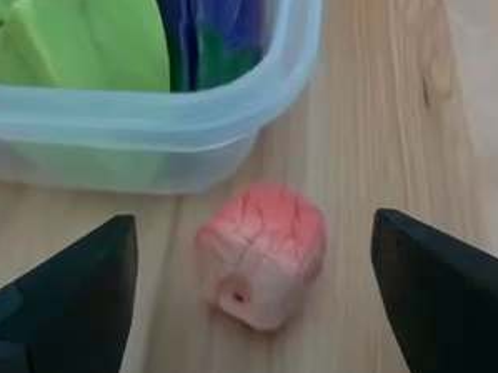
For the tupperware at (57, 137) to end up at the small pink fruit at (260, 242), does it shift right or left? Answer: right
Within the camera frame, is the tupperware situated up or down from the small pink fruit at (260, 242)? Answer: up
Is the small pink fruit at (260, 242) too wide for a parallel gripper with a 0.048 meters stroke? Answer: no
